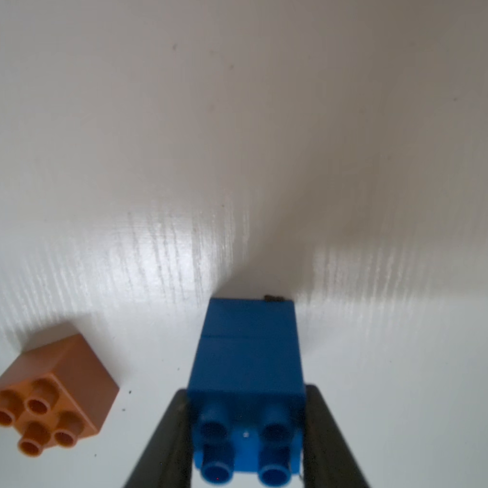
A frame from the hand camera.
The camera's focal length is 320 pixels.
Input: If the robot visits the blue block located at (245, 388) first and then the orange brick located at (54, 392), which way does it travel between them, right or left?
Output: Left.
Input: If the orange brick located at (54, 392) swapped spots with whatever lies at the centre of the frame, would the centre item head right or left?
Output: Left.
